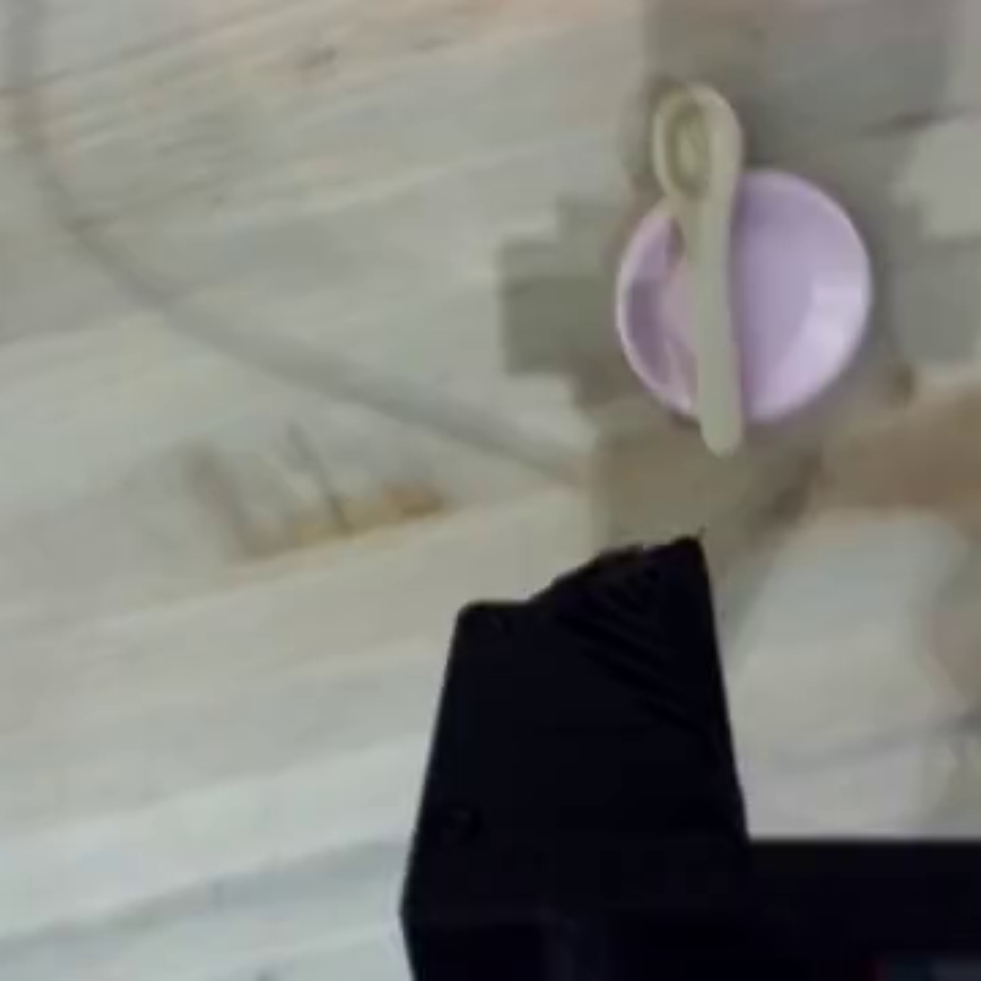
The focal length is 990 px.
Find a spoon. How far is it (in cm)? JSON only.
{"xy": [704, 252], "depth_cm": 29.4}
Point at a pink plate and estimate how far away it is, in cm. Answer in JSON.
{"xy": [745, 295], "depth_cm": 31.4}
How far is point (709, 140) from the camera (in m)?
0.279
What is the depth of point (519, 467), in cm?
33.6
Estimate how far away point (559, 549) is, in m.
0.353
